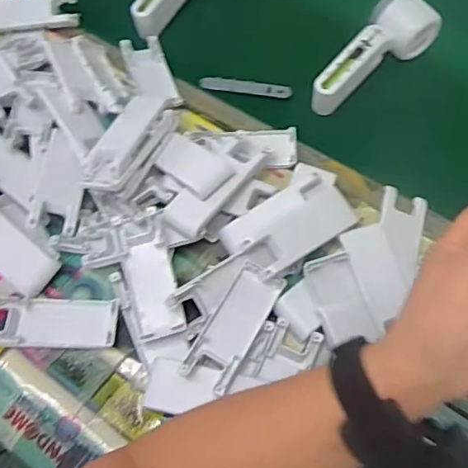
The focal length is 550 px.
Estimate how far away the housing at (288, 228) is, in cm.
46.4
